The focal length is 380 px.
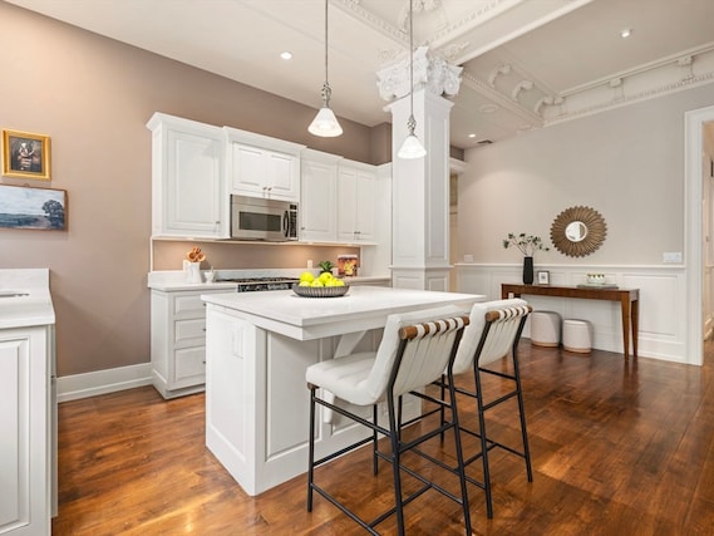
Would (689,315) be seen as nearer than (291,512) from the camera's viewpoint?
No

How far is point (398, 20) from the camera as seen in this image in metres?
3.19

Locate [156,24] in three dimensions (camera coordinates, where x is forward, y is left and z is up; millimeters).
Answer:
(3119, 1668, 2019)

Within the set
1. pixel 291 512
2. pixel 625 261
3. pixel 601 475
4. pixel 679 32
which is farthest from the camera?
pixel 625 261

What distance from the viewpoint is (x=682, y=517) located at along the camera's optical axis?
1656 mm

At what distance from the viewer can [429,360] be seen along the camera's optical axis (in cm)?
152

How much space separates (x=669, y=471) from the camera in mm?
2015

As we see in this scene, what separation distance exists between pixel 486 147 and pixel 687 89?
2.40 meters

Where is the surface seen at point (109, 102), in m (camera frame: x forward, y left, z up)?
(3.29, 2.17, 1.45)

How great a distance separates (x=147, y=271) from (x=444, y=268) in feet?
9.23

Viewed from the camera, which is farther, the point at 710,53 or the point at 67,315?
the point at 710,53

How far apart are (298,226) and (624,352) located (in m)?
4.03

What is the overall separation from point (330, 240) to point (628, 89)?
3951mm

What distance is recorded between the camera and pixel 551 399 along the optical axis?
3.02 meters

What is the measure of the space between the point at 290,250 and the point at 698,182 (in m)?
4.49

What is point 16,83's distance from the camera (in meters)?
2.89

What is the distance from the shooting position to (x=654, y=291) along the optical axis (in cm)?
440

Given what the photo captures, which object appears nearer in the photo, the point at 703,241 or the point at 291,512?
the point at 291,512

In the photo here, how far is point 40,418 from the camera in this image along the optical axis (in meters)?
1.36

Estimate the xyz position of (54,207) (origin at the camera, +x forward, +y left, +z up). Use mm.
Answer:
(3013, 2431, 484)

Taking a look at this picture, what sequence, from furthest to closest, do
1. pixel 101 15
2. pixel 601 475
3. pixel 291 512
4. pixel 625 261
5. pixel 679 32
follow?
pixel 625 261 → pixel 679 32 → pixel 101 15 → pixel 601 475 → pixel 291 512

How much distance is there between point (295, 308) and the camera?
174cm

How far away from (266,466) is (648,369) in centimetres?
398
